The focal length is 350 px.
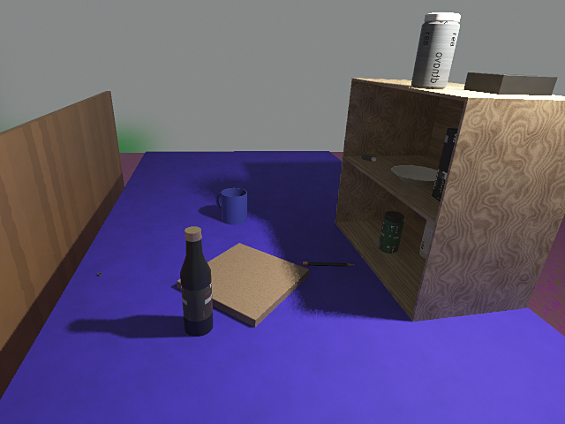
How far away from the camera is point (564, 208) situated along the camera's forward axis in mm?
753

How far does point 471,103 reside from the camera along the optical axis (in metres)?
0.608

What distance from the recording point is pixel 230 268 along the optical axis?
92.2 cm

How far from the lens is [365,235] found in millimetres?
1168

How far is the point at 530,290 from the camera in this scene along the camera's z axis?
0.838 m

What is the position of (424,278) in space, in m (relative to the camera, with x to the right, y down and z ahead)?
(0.303, 0.142, 0.751)

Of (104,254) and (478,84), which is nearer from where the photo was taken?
(478,84)

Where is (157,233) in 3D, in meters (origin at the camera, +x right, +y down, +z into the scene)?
(-0.400, 0.069, 1.126)

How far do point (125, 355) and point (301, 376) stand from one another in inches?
13.25

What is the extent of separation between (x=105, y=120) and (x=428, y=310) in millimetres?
1690

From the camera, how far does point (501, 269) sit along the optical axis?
0.790 m

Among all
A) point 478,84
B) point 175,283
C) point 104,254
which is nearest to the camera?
point 478,84

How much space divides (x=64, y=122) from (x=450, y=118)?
51.50 inches

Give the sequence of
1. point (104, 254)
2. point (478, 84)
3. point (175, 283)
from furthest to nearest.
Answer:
point (104, 254) > point (175, 283) > point (478, 84)

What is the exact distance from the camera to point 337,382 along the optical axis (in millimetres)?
638

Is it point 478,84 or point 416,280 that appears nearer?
point 478,84

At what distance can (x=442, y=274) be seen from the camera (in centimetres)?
75.7

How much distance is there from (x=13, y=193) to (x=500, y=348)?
120.7cm

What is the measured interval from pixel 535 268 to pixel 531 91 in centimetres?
39.3

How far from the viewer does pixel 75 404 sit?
576 millimetres

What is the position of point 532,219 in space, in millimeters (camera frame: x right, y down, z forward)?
(532, 16, 747)

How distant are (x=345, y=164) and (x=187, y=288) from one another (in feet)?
2.293

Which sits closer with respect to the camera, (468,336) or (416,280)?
(468,336)
